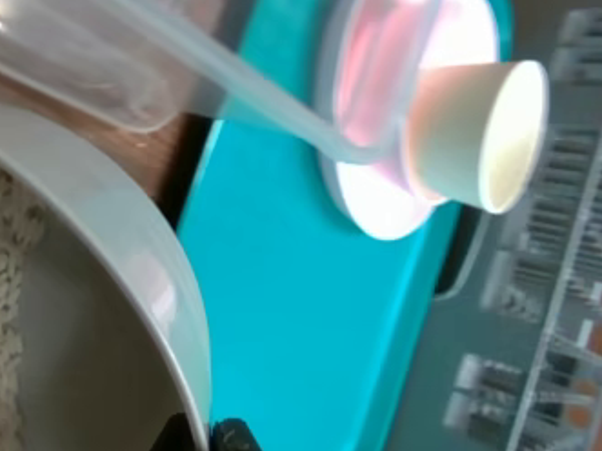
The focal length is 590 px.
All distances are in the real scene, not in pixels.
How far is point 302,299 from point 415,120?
0.126 m

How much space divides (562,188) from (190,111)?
0.335m

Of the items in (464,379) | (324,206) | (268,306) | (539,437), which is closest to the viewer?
(268,306)

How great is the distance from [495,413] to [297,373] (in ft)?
0.581

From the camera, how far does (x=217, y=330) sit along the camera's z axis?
11.93 inches

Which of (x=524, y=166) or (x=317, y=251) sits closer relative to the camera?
(x=524, y=166)

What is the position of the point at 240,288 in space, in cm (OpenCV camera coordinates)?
(-3.3, 3.3, 31.3)

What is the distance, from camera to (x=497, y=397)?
0.470 m

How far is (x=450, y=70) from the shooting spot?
0.322 m

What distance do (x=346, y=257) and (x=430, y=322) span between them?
5.53 inches

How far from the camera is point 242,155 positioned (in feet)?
0.954

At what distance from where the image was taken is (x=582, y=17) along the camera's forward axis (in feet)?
1.650

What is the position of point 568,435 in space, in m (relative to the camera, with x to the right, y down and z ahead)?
(0.354, 0.284, 0.852)

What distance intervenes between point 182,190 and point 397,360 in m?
0.288

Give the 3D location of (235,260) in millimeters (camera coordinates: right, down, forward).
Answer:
(-35, 18, 304)

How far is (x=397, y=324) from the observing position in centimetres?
49.2

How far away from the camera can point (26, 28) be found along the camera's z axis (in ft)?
0.606

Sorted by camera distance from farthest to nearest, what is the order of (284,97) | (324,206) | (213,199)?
(324,206)
(213,199)
(284,97)

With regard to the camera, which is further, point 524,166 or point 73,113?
point 524,166

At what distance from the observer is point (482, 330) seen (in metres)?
0.485

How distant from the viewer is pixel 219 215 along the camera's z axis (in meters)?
0.286

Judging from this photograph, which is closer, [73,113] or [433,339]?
[73,113]

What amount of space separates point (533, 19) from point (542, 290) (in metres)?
0.223
